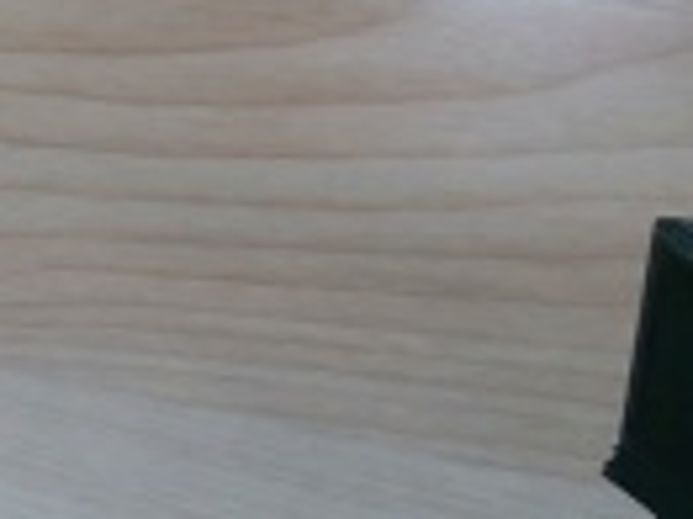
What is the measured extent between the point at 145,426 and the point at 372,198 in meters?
0.048

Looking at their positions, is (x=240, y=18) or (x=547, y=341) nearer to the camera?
(x=547, y=341)

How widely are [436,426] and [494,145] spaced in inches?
1.88

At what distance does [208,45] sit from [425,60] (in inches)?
1.37

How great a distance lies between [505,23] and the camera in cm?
19.3

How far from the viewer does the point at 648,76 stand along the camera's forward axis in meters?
0.188

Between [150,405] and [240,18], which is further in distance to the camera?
[240,18]

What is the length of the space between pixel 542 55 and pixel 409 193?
1.40 inches

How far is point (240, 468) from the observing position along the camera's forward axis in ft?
0.479

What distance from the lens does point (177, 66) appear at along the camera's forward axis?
0.603 ft

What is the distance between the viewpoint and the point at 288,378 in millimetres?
153

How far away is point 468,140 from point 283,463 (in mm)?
60

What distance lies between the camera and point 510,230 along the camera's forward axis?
0.170 m

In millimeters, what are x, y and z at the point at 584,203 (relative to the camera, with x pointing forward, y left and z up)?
(173, -33, 8)

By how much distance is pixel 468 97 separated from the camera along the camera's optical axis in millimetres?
183

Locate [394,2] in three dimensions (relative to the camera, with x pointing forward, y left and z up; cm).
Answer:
(19.5, -0.7, 4.3)

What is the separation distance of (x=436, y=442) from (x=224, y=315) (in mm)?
32

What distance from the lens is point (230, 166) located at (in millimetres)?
173

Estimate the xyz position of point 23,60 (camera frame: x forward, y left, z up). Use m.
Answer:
(0.183, 0.053, 0.033)

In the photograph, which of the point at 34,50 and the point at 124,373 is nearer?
the point at 124,373

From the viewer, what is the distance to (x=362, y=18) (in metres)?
0.192
